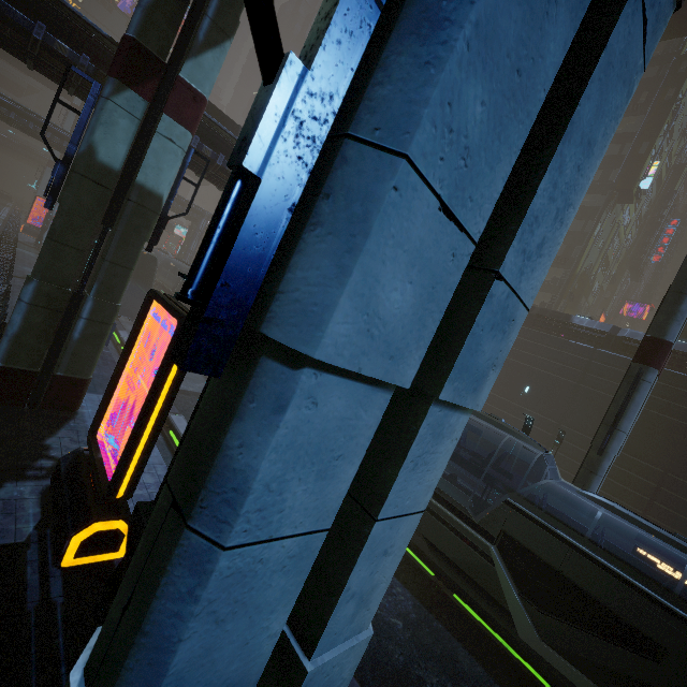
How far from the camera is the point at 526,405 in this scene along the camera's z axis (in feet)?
87.6

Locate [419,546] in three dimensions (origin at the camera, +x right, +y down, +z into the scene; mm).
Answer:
(2788, 7495, 12656)

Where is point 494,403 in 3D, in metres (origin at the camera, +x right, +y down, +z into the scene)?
(12.32, 4.87, 28.06)

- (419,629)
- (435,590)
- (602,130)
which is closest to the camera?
(602,130)

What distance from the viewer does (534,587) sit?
9.31 meters

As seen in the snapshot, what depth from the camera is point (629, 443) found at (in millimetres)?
22219

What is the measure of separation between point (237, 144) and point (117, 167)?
10.4m

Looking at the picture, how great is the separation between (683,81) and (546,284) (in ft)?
77.9

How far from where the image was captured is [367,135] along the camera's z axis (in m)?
1.40

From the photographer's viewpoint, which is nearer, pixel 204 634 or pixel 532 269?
pixel 204 634

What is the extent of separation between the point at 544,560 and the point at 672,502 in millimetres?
18060

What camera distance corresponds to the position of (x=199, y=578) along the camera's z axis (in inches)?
60.1

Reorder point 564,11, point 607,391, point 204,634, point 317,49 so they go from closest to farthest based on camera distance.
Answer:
point 317,49, point 204,634, point 564,11, point 607,391

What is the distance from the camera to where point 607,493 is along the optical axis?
2220 centimetres

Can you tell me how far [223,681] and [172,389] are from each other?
5.03 meters

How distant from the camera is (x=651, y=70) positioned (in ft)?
123

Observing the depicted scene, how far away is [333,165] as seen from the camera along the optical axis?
1.42 meters

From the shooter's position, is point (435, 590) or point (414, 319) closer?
point (414, 319)

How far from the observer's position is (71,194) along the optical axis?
8766mm

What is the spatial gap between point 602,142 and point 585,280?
46.8 metres

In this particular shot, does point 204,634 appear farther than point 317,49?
Yes

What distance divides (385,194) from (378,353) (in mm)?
710

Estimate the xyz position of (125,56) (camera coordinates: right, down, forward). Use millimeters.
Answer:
(-5435, -7145, 8547)
